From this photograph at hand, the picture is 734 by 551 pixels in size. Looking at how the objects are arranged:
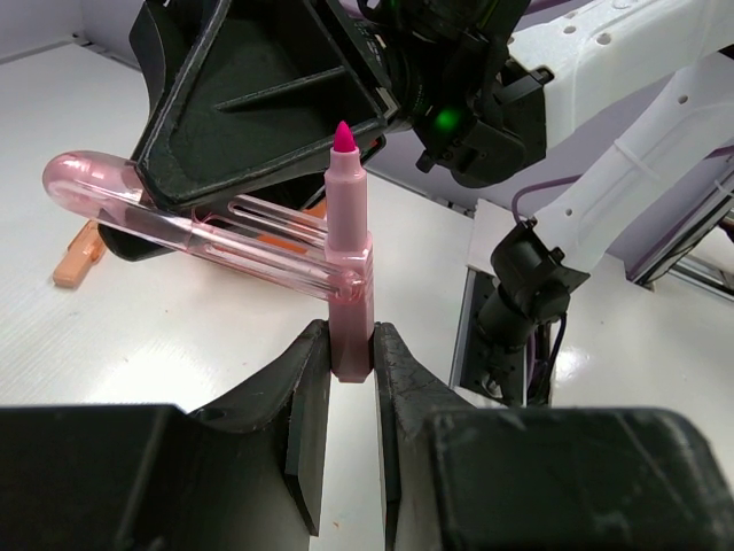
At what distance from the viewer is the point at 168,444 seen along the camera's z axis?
33 millimetres

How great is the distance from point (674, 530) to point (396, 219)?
625 mm

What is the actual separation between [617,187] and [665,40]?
0.443ft

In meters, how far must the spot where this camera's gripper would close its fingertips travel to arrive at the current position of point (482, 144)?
0.158

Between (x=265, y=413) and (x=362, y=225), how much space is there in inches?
2.47

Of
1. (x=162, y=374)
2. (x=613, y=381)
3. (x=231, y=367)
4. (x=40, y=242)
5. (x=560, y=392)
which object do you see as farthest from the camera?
(x=613, y=381)

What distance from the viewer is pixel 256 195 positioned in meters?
0.153

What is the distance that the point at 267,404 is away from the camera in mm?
78

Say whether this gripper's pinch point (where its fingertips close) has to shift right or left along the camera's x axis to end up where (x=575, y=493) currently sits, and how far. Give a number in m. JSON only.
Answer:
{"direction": "right", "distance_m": 0.020}

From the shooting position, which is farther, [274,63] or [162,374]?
[162,374]

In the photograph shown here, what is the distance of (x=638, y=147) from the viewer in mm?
372

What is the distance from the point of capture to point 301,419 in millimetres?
70

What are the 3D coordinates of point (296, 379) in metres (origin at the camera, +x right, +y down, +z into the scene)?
(-0.015, 0.020, 0.093)

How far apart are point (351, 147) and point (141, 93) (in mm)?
692

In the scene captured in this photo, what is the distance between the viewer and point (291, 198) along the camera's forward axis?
0.177 meters

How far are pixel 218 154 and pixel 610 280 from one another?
734 millimetres

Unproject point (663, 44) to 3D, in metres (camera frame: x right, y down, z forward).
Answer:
(0.183, -0.148, 0.276)

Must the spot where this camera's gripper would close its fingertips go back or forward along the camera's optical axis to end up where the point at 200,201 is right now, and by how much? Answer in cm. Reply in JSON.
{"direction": "back", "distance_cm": 3.3}

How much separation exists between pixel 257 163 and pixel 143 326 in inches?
13.13

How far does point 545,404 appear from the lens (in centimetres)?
49.1

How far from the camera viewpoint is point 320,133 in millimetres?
145

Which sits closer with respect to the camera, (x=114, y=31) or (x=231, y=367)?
(x=231, y=367)

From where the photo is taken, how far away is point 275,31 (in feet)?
0.503

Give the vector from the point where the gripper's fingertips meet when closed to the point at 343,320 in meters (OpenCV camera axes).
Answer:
(-0.002, -0.005, -0.020)

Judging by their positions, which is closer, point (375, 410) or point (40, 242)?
point (375, 410)

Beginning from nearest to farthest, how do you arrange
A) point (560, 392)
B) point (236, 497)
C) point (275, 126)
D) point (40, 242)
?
point (236, 497)
point (275, 126)
point (40, 242)
point (560, 392)

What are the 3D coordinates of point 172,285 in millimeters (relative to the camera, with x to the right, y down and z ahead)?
(-196, 3, 442)
